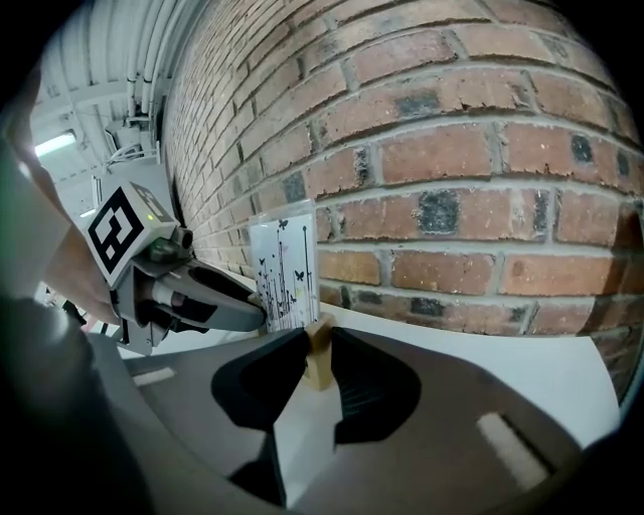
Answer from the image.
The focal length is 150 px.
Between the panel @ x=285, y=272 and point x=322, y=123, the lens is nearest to the panel @ x=285, y=272.
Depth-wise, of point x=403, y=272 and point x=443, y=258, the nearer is point x=443, y=258.
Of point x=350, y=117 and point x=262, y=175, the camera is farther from point x=262, y=175.
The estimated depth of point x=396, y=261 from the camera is 16.1 centimetres.
